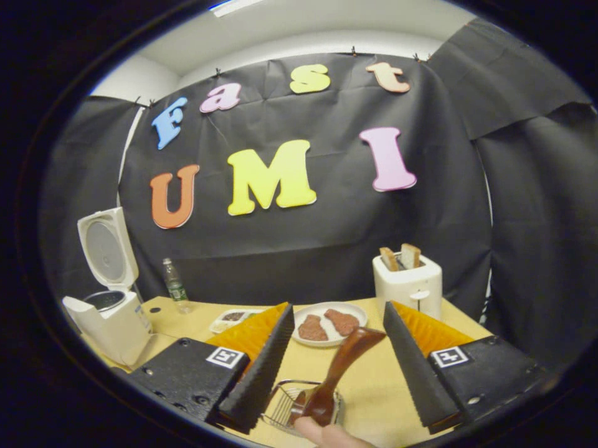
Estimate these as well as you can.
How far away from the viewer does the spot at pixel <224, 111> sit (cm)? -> 79.5 cm
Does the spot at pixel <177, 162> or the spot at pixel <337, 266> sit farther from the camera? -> the spot at pixel <177, 162>
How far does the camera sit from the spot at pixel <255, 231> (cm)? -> 75.3 cm
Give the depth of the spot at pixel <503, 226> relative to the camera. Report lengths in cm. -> 45.4 cm
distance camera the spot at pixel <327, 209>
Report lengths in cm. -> 70.3 cm
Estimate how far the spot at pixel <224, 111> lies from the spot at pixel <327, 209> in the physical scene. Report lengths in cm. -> 76.8 cm
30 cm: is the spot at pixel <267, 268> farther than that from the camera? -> yes
